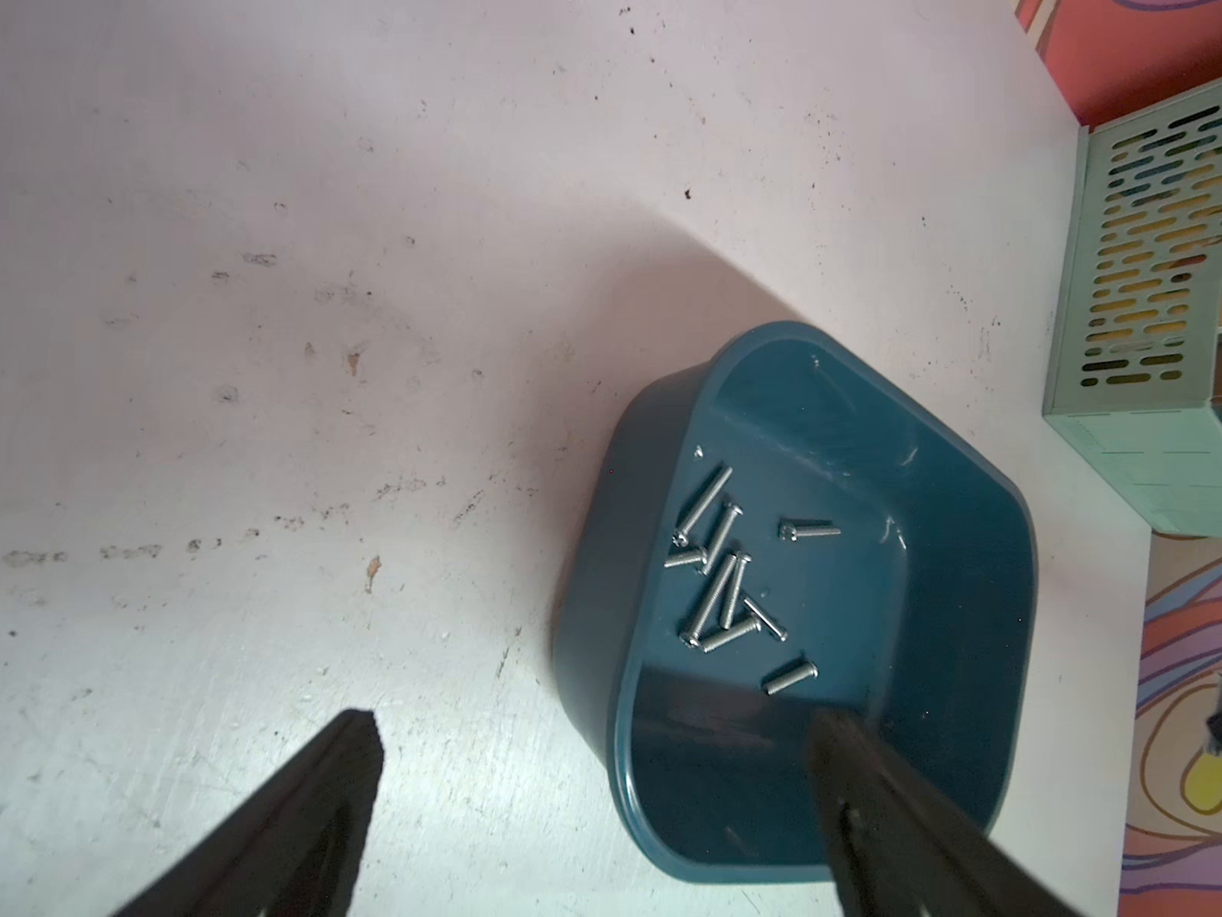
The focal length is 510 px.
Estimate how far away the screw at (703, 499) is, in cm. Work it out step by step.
True size ≈ 4.2 cm
Endpoints: (675, 545), (724, 466)
Apparent size = √((724 − 675)² + (545 − 466)²) = 93 px
Depth = focal length × true size / apparent size = 510 × 4.2 / 93 = 23.0 cm
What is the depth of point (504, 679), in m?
0.187
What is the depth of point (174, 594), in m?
0.139
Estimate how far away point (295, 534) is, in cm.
15.4
